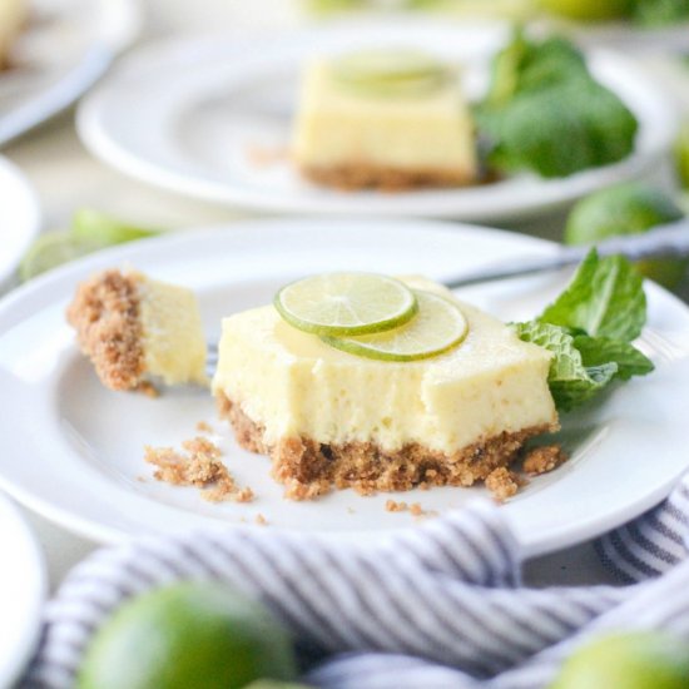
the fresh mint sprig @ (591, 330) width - 0.03 meters
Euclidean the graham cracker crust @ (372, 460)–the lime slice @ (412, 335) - 0.03 meters
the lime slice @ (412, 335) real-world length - 0.03 meters
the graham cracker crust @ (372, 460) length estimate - 0.07 meters
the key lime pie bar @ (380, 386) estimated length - 0.08 meters
